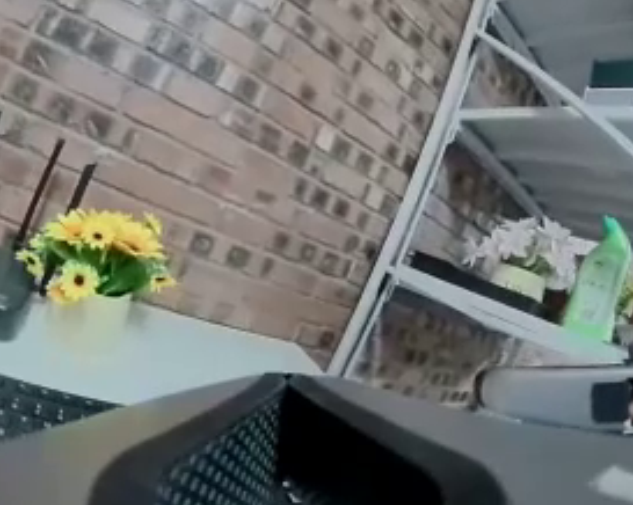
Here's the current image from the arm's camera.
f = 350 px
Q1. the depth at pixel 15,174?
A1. Roughly 43.6 cm.

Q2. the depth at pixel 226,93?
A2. Roughly 58.3 cm.

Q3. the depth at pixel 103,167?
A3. Roughly 51.0 cm.

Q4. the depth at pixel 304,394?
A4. Roughly 10.5 cm.

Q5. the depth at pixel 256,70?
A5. Roughly 60.0 cm.

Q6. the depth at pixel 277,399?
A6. Roughly 10.8 cm.

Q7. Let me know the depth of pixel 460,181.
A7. Roughly 98.8 cm.

